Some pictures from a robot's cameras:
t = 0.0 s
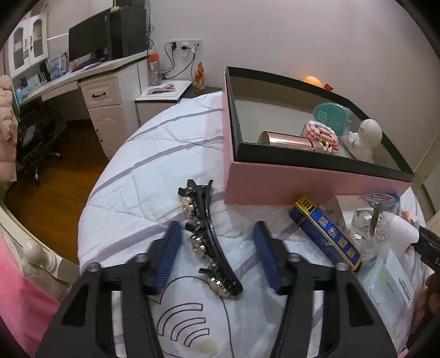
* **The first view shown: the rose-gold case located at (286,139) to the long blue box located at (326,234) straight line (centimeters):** 8
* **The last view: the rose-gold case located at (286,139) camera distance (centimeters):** 12
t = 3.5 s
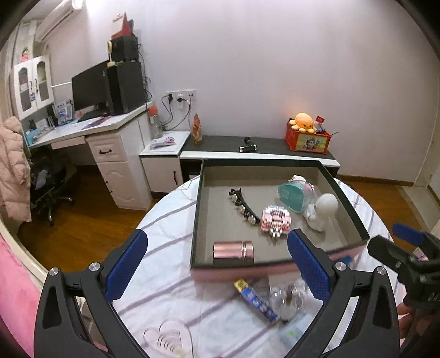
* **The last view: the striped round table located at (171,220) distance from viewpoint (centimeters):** 30
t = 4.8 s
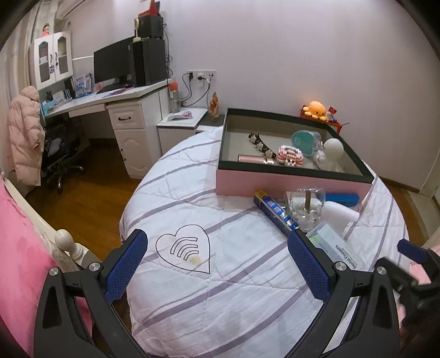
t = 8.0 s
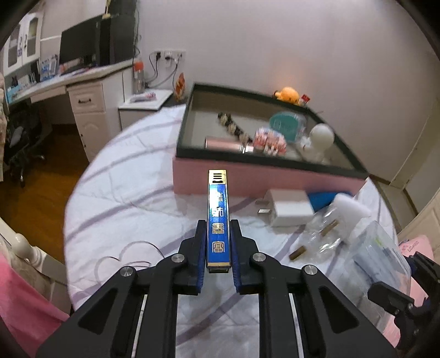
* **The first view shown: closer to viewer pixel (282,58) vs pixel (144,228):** pixel (144,228)
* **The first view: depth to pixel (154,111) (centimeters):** 99
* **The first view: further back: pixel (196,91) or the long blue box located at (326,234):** pixel (196,91)
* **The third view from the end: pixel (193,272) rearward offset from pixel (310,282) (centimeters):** 12
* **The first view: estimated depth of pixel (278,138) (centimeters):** 12
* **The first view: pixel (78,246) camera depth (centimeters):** 10
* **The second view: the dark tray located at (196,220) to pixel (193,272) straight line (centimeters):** 8
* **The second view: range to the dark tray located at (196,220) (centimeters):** 25
